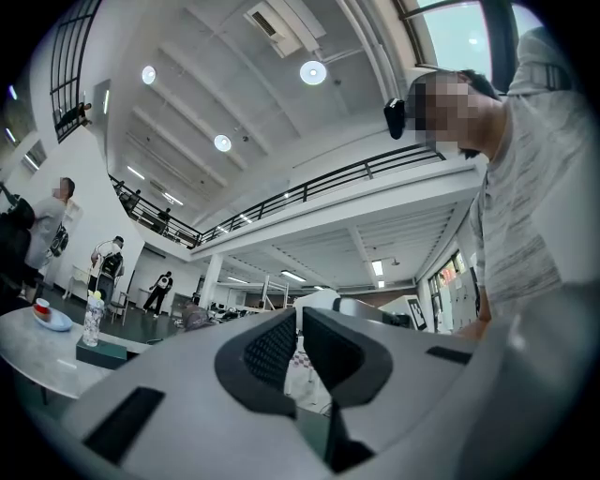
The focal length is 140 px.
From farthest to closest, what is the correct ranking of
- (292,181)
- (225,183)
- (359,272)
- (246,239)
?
(225,183), (359,272), (292,181), (246,239)

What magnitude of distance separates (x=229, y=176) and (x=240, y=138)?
2082 millimetres

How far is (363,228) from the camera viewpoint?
241.1 centimetres

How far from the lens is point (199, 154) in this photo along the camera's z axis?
481.1 cm

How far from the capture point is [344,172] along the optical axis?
108.24 inches

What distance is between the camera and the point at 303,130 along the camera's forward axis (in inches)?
155.23

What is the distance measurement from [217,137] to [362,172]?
381.7 cm

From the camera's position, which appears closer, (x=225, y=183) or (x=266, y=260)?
(x=266, y=260)

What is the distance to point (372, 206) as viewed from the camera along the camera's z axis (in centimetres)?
174.7

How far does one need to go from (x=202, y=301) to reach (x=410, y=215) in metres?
4.860

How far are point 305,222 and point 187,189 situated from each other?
776.4 cm

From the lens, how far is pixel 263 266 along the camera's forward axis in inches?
197.76

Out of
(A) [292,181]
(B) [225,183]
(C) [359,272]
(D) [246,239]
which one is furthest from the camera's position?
(B) [225,183]

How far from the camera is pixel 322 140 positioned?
12.126 ft

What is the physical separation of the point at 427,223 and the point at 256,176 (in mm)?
5260

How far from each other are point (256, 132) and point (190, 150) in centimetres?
323.2

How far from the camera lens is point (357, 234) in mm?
2333

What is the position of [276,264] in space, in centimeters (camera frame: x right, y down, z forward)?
(-80.3, 89.8, 468.9)

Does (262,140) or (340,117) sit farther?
(262,140)

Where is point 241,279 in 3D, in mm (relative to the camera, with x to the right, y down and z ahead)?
(-2945, 2098, 6683)

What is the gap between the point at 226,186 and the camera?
613.3 cm

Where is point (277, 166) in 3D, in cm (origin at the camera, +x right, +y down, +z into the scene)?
(-72.5, -239.0, 436.3)

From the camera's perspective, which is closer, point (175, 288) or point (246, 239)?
point (246, 239)
